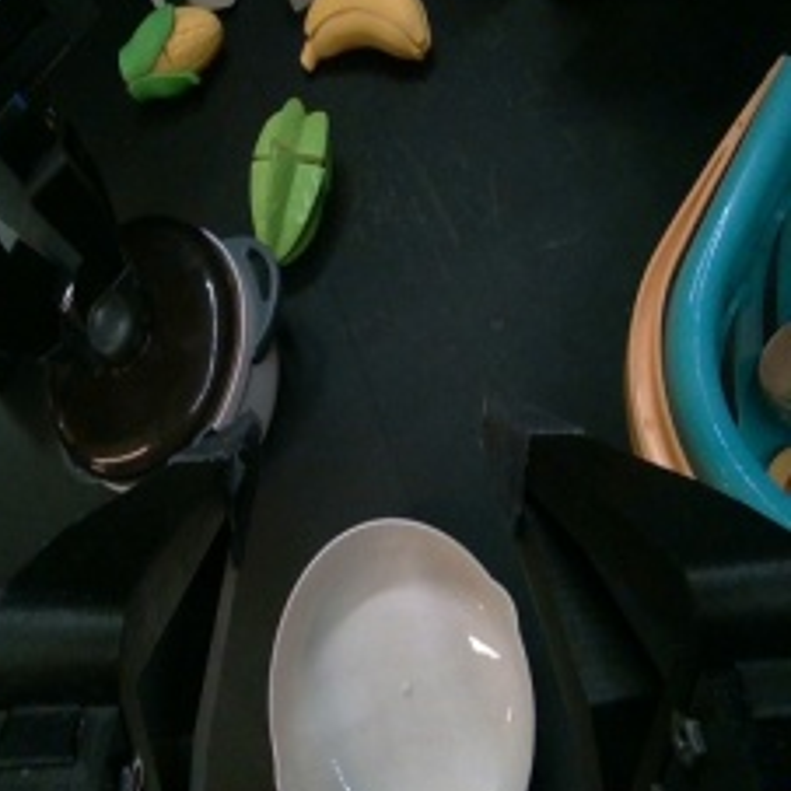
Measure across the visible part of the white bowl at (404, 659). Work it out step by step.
Real size ~ 11.1 cm
Opposite edges: (271, 665), (526, 665)
Size in pixels = 526 - 271 = 255 px
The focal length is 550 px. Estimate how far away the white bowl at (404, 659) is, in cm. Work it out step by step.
Depth = focal length * real size / size in pixels = 550 * 11.1 / 255 = 23.9 cm
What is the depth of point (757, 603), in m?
0.07
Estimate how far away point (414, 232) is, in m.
0.30
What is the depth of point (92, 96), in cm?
45.3
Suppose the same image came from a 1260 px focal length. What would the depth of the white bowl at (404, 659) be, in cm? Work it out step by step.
Depth = focal length * real size / size in pixels = 1260 * 11.1 / 255 = 54.8 cm
